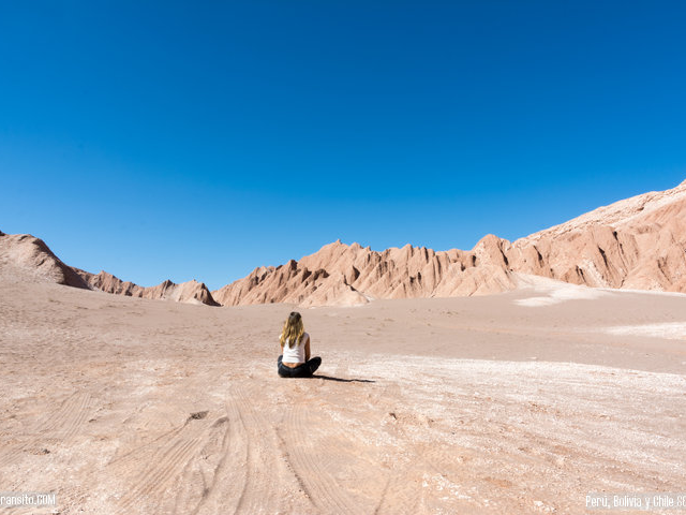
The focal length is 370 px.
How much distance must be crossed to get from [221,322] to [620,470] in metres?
18.8

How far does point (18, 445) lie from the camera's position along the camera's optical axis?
367cm

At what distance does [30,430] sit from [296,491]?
3313 millimetres

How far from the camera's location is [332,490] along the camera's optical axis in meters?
2.89

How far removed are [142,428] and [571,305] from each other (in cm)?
3375

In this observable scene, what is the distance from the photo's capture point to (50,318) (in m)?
14.7

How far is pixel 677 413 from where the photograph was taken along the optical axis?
5214mm

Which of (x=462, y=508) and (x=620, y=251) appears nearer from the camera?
(x=462, y=508)

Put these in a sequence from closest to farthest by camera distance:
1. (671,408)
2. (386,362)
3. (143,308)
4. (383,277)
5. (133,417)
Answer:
(133,417), (671,408), (386,362), (143,308), (383,277)

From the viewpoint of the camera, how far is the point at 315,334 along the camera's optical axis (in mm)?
18040

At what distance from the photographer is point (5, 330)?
467 inches

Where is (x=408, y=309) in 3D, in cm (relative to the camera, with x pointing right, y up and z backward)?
(596, -473, -3335)

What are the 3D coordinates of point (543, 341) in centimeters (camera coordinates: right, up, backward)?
(874, -368, -1601)

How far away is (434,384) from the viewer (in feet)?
22.8

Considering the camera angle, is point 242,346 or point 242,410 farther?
point 242,346

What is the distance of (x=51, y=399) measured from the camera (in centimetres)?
532

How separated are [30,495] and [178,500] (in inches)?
44.5

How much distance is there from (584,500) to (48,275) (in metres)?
32.2

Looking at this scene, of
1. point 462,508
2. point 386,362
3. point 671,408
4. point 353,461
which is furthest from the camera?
point 386,362

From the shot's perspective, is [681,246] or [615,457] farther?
[681,246]

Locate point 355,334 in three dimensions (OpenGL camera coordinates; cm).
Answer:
(61, -378, -1815)

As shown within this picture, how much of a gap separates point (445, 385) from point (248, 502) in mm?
4980

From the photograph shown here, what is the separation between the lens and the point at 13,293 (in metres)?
18.0
